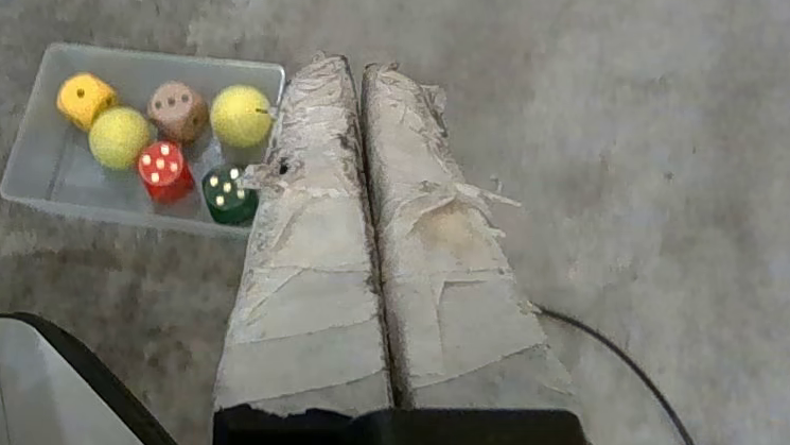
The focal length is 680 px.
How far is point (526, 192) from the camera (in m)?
0.72
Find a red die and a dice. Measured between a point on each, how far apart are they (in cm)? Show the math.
Red die: at (164, 173), depth ~ 70.2 cm
Dice: at (179, 113), depth ~ 72.8 cm
Gap in the image plane ~ 6.4 cm
Depth gap = 72.8 - 70.2 = 2.6 cm
Total distance = sqrt(gap in the image plane**2 + depth gap**2) = sqrt(6.4**2 + 2.6**2) = 6.9 cm
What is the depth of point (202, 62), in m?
0.79
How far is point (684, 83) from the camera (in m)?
0.76
